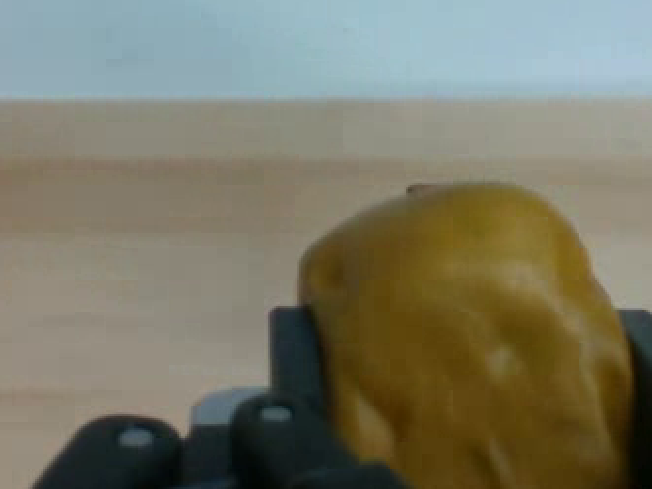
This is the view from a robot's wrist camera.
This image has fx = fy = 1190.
Input: Distance of the point at (645, 137) from the lens?
Output: 0.378 m
Input: Estimate how far from the lens the yellow-brown potato located at (479, 361) is.
Output: 0.156 m
Input: Which of the point at (412, 75) and the point at (379, 367) is at the greater distance from the camera?
Output: the point at (412, 75)
